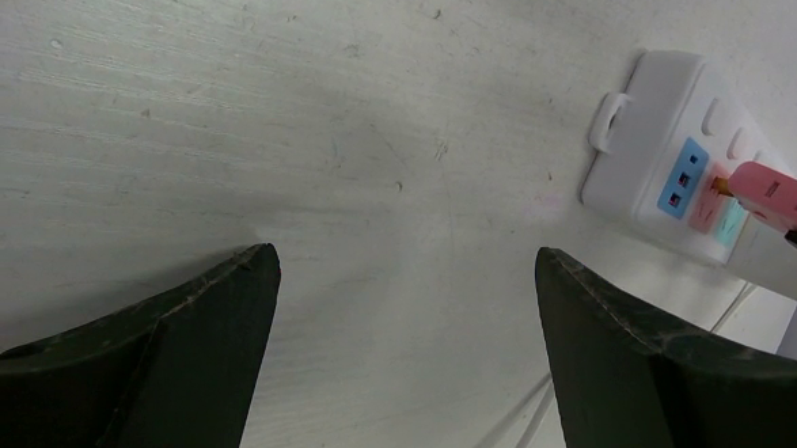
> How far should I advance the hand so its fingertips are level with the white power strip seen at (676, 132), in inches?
Moving straight along its axis, the tool tip reaches the level of the white power strip seen at (676, 132) after 3.3in.
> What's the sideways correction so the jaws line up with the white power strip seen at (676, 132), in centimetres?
Seen from the wrist camera, the white power strip seen at (676, 132) is offset from the fingertips by 11.2cm right.
